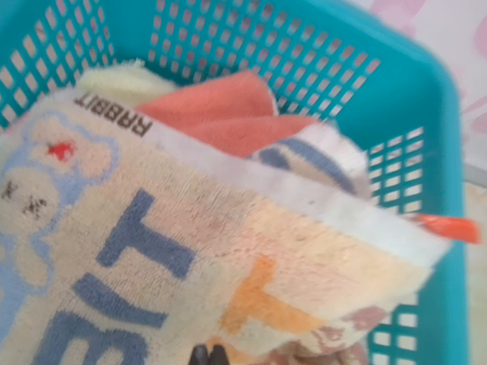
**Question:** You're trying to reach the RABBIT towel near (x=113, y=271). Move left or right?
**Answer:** Left, that's it.

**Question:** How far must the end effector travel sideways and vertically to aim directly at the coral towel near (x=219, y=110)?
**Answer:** Move the gripper 1.0 cm right and 4.5 cm up.

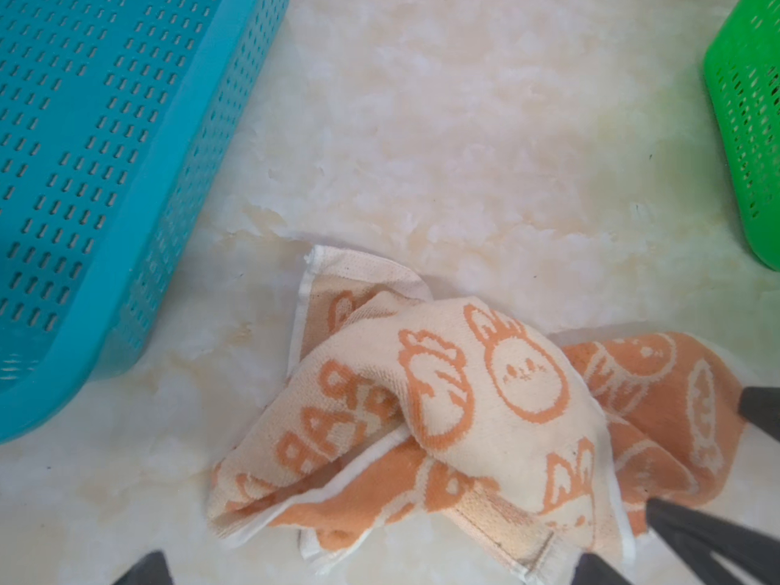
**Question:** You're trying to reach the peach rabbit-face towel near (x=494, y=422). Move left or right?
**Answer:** Right, that's it.

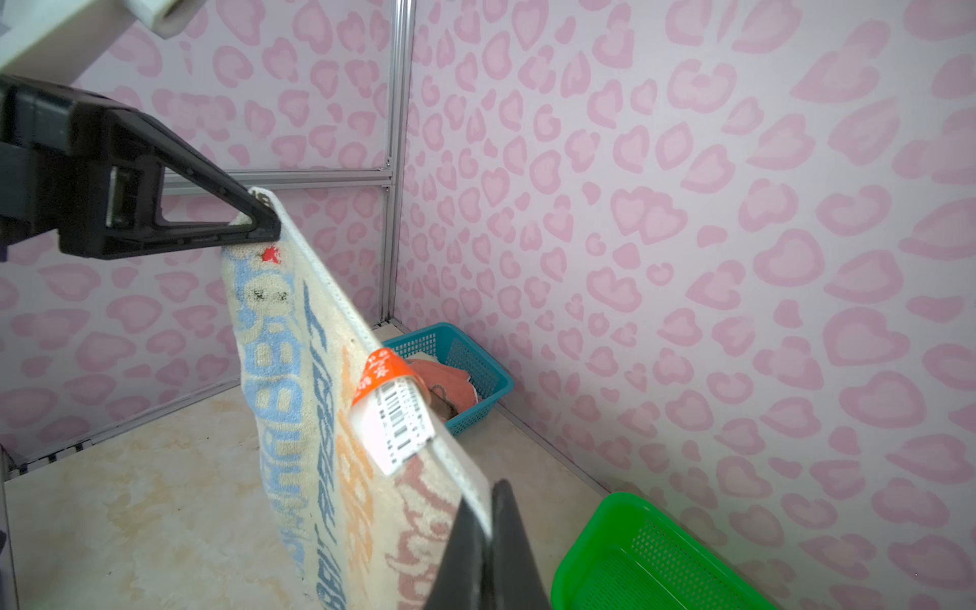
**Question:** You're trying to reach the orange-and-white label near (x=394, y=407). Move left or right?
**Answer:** Left, that's it.

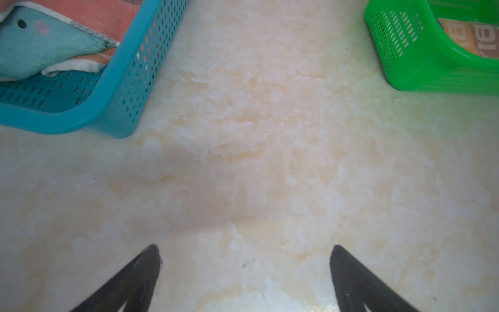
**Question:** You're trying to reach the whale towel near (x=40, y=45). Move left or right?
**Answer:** Left, that's it.

